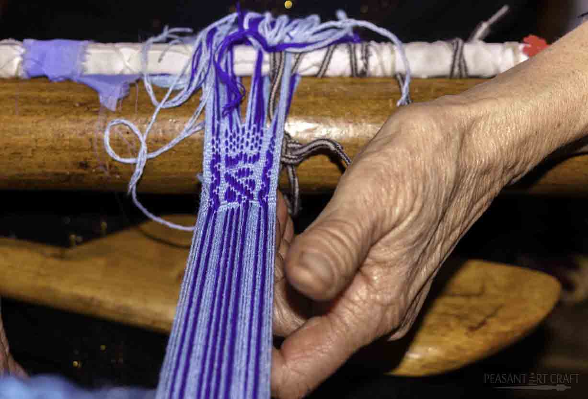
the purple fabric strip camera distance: 35.8 cm
